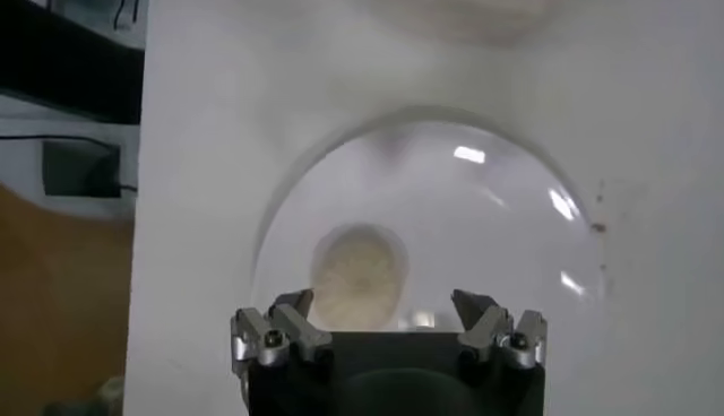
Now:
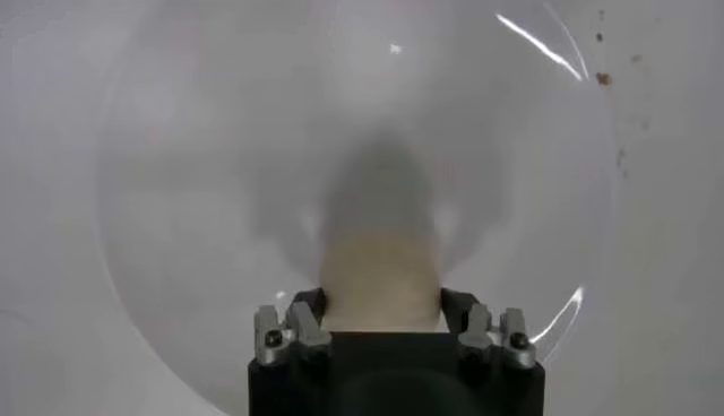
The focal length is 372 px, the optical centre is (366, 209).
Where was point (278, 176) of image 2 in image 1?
[375, 280]
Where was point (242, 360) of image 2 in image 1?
hidden
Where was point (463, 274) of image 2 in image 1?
hidden
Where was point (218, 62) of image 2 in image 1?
[341, 200]
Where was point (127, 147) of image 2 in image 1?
[272, 255]
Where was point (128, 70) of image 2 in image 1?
[276, 199]
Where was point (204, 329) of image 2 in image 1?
hidden
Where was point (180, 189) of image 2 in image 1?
[305, 285]
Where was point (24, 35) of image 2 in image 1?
[208, 171]
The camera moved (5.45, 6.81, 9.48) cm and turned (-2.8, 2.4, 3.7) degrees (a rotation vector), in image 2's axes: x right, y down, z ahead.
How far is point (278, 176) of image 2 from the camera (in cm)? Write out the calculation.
In image 1: (375, 280)
Lens distortion: small
Without the rotation = (375, 280) rotated by (2.8, -2.4, -3.7) degrees = (363, 261)
Disparity in x = 363 - 278 = 85 px
Pixels from centre = 363 - 366 = -3 px
Depth = (focal length * move right - pixels from centre * move ahead) / disparity = (372 * 5.45 - (-3) * 9.48) / 85 = (2027.4 - (-28.44)) / 85 = 2055.84 / 85 = 24.2 cm
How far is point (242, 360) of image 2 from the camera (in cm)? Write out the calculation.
In image 1: hidden, so can't triangulate
Estimated depth ≈ 23.9 cm
